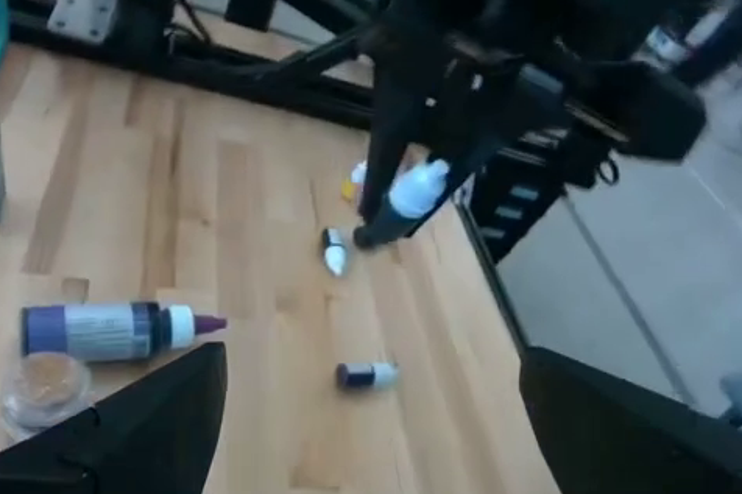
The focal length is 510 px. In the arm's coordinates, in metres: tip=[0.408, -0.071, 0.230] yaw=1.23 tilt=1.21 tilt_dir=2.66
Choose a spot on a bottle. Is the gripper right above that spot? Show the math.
Bottle: pixel (95, 332)
Spot straight below the gripper: below the picture
Offset right in the picture ≈ -0.090 m
Offset up in the picture ≈ 0.125 m
Picture right, in the arm's axes = (cos(yaw), sin(yaw)) = (cos(1.23), sin(1.23)) = (0.334, 0.942)
Picture up, in the arm's axes = (-sin(yaw), cos(yaw)) = (-0.942, 0.334)
Move = offset right × picture right + offset up × picture up = -0.090 × (0.334, 0.942) + 0.125 × (-0.942, 0.334) = (-0.148, -0.043) m
Goal = tip + move = (0.408, -0.071) + (-0.148, -0.043) = (0.260, -0.114) m
Length of the move = √((-0.148)² + (-0.043)²) = 0.154 m
Lined up (within 0.02 m)? 0.154 ≥ 0.02, so no
